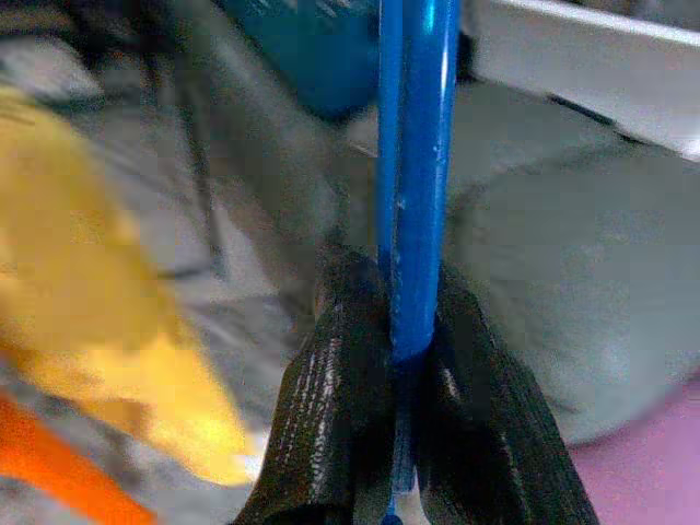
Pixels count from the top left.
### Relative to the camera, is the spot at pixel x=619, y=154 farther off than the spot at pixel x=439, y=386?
Yep

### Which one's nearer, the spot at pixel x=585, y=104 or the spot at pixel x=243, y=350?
The spot at pixel x=585, y=104

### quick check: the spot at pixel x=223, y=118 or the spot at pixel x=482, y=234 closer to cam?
The spot at pixel x=482, y=234

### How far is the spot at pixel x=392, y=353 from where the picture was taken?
67 mm

